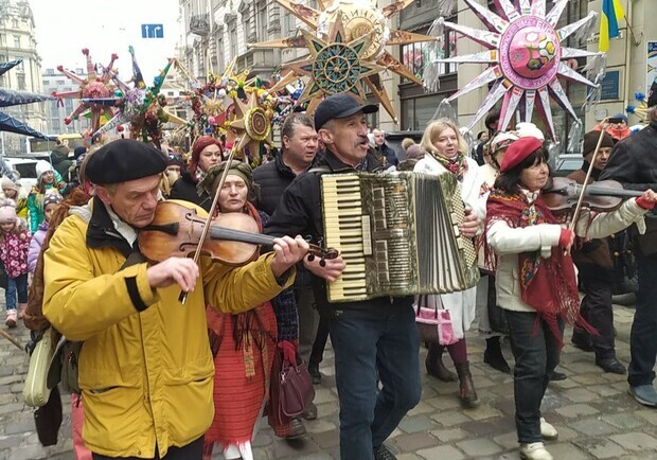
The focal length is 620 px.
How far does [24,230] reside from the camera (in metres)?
7.95

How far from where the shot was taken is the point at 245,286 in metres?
2.55

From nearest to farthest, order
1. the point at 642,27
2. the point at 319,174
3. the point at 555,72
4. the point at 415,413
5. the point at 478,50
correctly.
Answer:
the point at 319,174 < the point at 415,413 < the point at 555,72 < the point at 642,27 < the point at 478,50

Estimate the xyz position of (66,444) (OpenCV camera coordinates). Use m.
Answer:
(-1.80, 1.47, 4.21)

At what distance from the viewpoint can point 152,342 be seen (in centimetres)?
224

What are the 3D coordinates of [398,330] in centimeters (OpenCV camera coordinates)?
(37, 53, 325)

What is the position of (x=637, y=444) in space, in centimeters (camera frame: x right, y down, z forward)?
(195, 135, 388)

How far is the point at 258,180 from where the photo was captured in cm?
475

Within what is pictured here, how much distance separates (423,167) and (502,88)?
232 cm

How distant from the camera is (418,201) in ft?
9.89

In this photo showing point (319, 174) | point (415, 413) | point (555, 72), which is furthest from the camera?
point (555, 72)

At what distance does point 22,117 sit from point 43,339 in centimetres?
3417

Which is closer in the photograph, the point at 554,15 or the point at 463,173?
the point at 463,173

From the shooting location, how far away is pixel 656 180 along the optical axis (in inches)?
165

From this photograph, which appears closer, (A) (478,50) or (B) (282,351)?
(B) (282,351)

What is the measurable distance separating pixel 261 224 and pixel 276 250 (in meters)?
1.36

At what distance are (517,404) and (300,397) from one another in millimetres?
1340

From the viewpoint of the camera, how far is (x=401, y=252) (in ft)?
9.63

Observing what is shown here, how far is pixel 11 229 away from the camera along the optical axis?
7.71 m

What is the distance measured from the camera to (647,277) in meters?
4.38

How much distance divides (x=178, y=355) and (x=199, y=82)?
42.0 ft

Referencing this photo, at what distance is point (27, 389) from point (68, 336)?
542mm

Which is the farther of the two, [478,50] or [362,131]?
[478,50]
